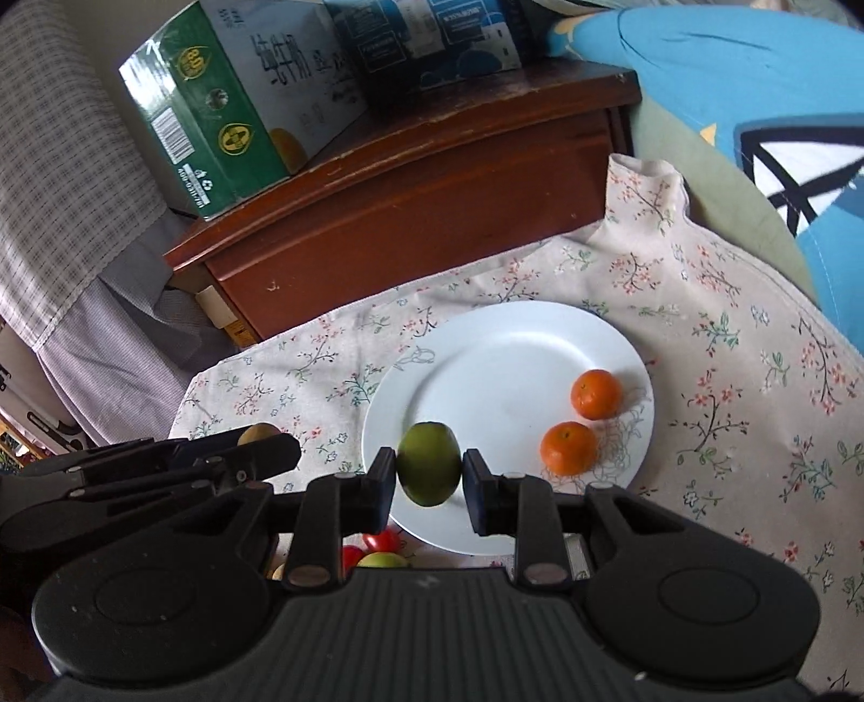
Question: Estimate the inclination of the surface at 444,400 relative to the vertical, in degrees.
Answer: About 87 deg

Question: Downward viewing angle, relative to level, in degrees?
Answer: About 41 deg

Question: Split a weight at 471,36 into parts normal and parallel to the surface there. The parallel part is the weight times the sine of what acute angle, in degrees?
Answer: About 89 deg

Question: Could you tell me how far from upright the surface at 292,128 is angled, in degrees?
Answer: About 1 deg

